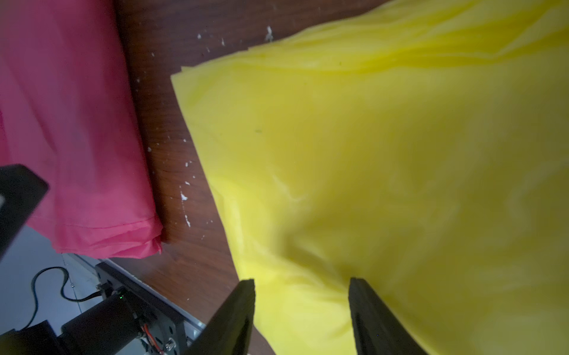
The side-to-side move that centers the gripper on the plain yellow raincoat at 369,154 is 3 cm to the right.
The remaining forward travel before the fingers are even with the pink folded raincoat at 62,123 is 10 cm.
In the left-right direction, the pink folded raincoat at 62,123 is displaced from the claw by 19 cm to the left.
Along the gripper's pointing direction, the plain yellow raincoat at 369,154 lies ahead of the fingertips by 2 cm.
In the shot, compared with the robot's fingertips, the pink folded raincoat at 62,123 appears higher.
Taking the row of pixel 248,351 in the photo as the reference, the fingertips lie above it.
